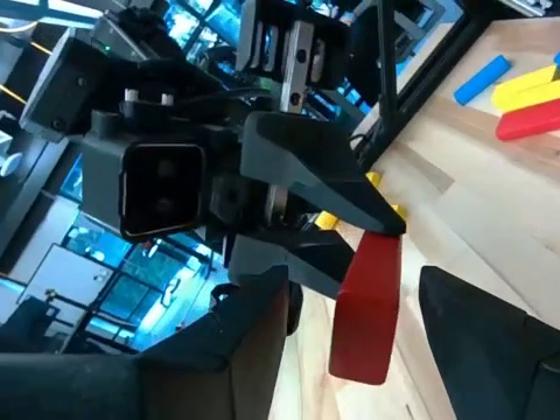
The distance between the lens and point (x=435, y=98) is 0.585 m.
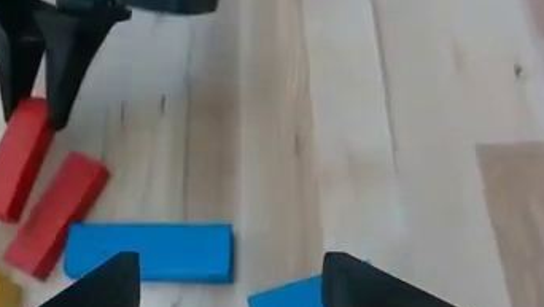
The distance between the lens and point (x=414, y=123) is 0.319 m.
